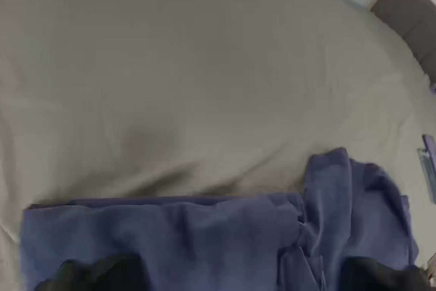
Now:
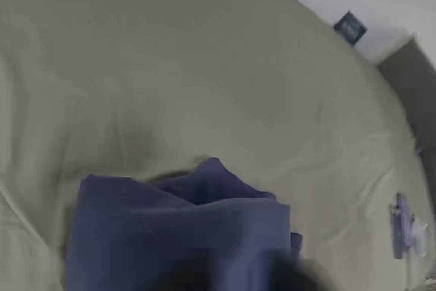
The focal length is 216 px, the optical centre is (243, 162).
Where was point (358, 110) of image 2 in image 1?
[363, 55]
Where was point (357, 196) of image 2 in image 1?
[382, 145]
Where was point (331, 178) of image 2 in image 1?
[352, 132]
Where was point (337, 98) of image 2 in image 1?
[339, 47]
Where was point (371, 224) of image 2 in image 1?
[403, 173]
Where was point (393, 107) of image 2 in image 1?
[398, 47]
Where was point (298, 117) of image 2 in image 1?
[302, 75]
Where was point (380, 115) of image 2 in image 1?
[386, 57]
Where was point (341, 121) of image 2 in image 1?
[348, 70]
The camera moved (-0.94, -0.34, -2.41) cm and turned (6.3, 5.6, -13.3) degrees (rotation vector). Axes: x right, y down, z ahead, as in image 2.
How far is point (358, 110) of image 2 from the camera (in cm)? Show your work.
Same point in image 1: (363, 55)
Lens distortion: too large to triangulate
Depth ~ 54.4 cm
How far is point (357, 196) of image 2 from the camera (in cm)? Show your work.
Same point in image 1: (382, 145)
Lens distortion: too large to triangulate
Depth ~ 38.7 cm
